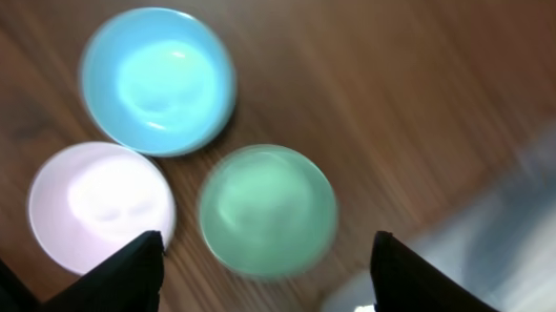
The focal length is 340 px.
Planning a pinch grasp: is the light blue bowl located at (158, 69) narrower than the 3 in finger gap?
no
